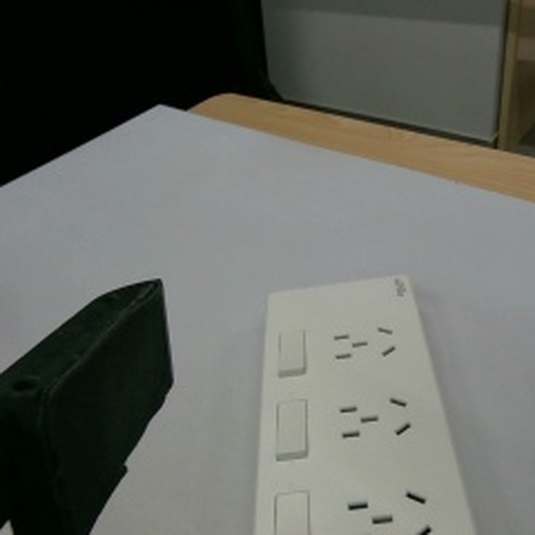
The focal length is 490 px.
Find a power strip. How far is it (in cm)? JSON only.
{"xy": [357, 473], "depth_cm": 20.0}
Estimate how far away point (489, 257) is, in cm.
32.4
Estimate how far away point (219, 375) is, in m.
0.28
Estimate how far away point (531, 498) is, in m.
0.21
